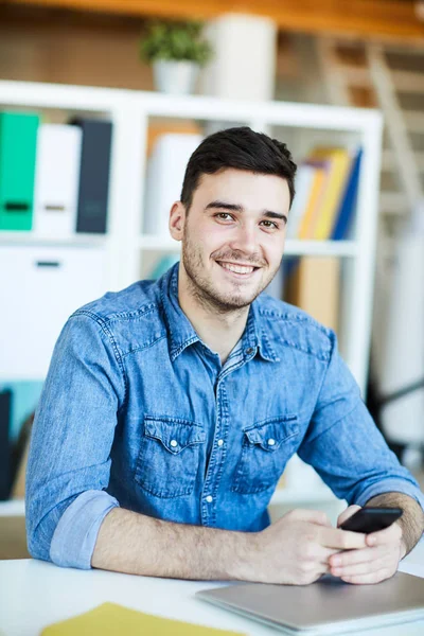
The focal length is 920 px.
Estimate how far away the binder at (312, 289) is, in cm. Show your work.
Edges: (333, 256), (333, 330)
True size ≈ 25.9 cm
Size in pixels = 330 − 256 = 74 px
Distance from the camera = focal length × true size ÷ size in pixels = 920 × 25.9 ÷ 74 = 322.0 cm
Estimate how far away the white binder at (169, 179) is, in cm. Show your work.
Edges: (180, 134), (145, 234)
True size ≈ 35.0 cm
Size in pixels = √((180 − 145)² + (234 − 134)²) = 106 px
Distance from the camera = focal length × true size ÷ size in pixels = 920 × 35.0 ÷ 106 = 303.8 cm
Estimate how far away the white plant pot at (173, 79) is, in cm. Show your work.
Edges: (152, 71), (199, 71)
True size ≈ 16.3 cm
Size in pixels = 199 − 152 = 47 px
Distance from the camera = focal length × true size ÷ size in pixels = 920 × 16.3 ÷ 47 = 319.1 cm
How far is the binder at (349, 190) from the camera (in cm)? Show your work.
Edges: (361, 149), (337, 240)
True size ≈ 33.0 cm
Size in pixels = √((361 − 337)² + (240 − 149)²) = 94 px
Distance from the camera = focal length × true size ÷ size in pixels = 920 × 33.0 ÷ 94 = 323.0 cm
